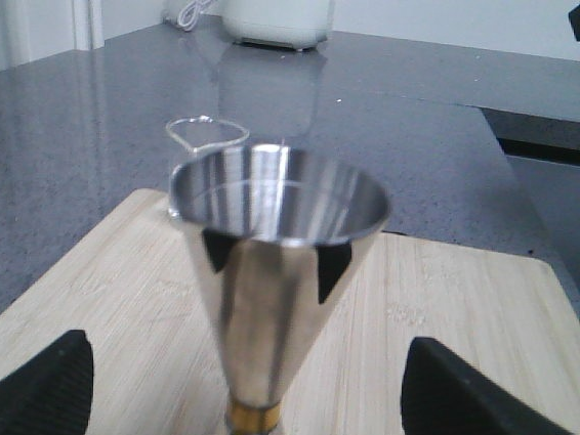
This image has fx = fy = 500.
1. Sideways and up-down adjustment to point the claw at the jigger? Roughly is fine.
Right by 1 centimetre and up by 3 centimetres
2. Distance of the jigger from the lens? Roughly is fine.
About 13 centimetres
